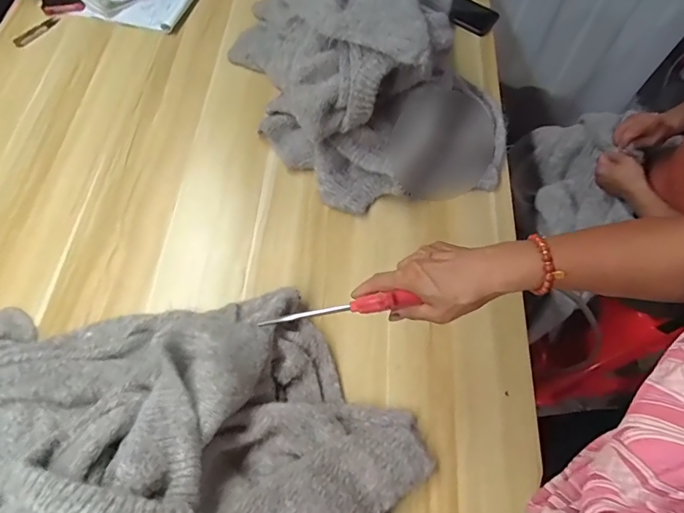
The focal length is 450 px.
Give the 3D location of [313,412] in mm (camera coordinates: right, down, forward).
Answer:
(-34, 186, 536)

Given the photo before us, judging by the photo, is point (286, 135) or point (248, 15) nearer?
point (286, 135)

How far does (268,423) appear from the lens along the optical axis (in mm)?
517

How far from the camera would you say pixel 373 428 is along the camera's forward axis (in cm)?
56.4

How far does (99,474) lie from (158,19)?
0.818 m

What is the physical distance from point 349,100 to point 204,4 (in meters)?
0.499

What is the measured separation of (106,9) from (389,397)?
88.8 centimetres

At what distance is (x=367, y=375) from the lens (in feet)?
2.038

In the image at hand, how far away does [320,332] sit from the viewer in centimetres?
61.2

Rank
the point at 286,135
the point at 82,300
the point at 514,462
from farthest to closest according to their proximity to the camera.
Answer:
1. the point at 286,135
2. the point at 82,300
3. the point at 514,462

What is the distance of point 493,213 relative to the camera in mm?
755

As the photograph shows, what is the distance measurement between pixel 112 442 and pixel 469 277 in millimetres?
382

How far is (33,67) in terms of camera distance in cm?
83.1

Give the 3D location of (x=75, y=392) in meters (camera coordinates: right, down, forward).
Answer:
(-0.316, 0.161, 0.535)

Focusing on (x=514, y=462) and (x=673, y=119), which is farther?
(x=673, y=119)

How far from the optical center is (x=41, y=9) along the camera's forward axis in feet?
2.906

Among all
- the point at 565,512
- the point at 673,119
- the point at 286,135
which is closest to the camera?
the point at 565,512

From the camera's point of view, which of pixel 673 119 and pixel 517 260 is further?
pixel 673 119

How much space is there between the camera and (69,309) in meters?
0.652

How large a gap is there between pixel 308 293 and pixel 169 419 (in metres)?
0.282

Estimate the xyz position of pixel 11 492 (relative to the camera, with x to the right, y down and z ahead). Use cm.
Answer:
(-29.3, 20.9, 39.8)

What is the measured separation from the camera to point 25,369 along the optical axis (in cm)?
55.3

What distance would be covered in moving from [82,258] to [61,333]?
0.117m
